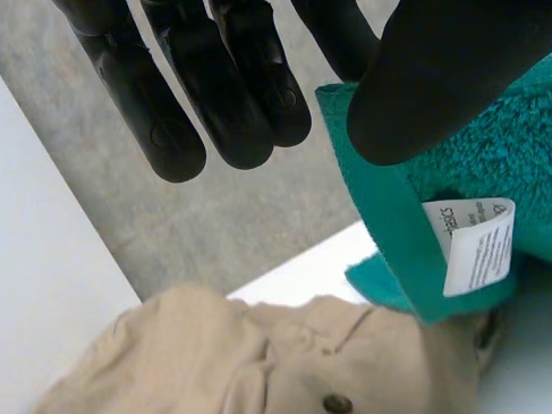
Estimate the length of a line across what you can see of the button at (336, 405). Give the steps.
Physical size ≈ 1.6 cm
Endpoints: (322, 401), (351, 409)
Apparent size = √((351 − 322)² + (409 − 401)²) = 30 px
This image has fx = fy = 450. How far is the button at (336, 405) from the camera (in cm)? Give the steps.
Depth = focal length × physical size / apparent size = 450 × 1.6 / 30 = 24.0 cm
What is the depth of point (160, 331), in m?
0.394
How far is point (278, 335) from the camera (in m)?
0.368
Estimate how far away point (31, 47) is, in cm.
58.2
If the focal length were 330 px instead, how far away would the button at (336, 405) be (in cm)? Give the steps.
Depth = focal length × physical size / apparent size = 330 × 1.6 / 30 = 17.6 cm
